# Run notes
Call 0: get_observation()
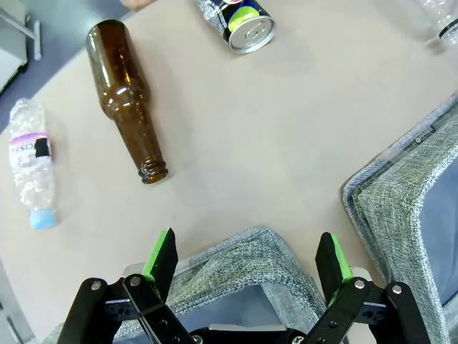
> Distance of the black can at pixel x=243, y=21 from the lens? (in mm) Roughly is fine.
That's 210 millimetres.
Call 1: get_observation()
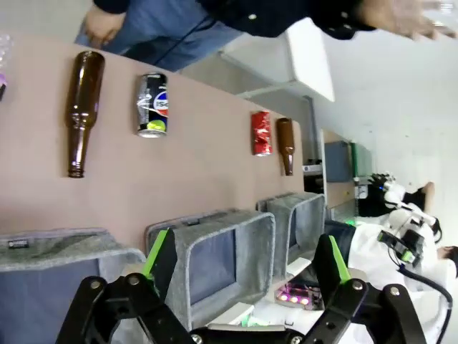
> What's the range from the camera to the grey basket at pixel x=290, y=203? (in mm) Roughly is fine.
Approximately 714 millimetres.
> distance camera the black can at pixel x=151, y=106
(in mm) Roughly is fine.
About 433 millimetres from the camera.
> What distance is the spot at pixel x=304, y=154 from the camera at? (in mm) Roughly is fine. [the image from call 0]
It's roughly 238 millimetres from the lens.
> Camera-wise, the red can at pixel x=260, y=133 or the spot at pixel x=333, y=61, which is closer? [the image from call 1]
It's the red can at pixel x=260, y=133.
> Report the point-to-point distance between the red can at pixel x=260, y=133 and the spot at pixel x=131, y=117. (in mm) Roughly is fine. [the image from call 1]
It's about 383 millimetres.
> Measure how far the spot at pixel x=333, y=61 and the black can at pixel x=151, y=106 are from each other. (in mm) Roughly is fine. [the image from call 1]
About 2815 millimetres.
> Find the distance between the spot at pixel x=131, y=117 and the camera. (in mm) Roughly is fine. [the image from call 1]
It's about 445 millimetres away.
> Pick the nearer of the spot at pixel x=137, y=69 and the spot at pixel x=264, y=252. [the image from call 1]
Pretty sure it's the spot at pixel x=137, y=69.
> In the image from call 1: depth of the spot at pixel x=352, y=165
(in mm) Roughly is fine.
Its depth is about 1824 millimetres.
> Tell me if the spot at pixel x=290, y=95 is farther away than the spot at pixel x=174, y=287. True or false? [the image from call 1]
True.
